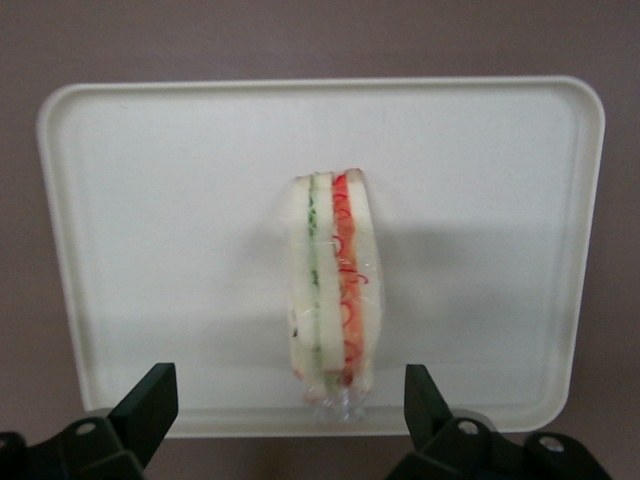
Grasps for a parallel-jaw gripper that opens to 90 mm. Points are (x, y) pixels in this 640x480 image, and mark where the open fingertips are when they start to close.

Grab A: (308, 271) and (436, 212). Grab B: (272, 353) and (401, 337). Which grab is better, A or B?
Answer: B

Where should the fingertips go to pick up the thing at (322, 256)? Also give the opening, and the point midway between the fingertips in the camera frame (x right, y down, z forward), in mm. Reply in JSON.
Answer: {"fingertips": [[256, 324], [414, 323]], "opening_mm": 90, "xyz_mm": [7, 45, 220]}

